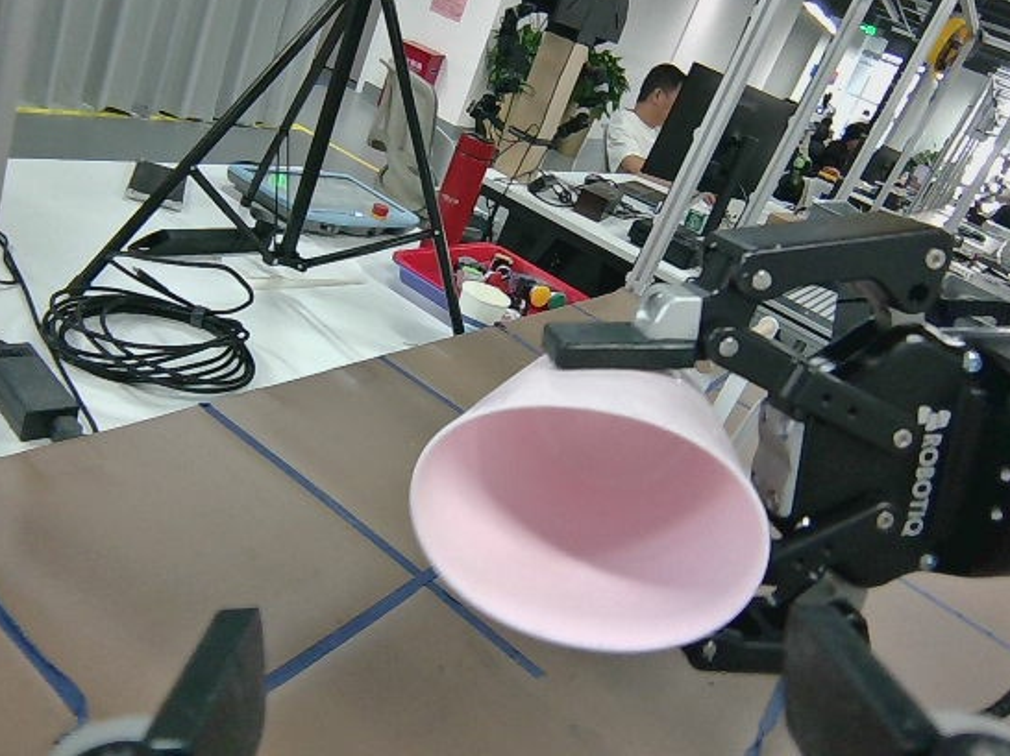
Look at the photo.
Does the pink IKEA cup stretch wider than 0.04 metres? yep
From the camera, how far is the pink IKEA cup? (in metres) The pink IKEA cup sits about 0.254 metres away.
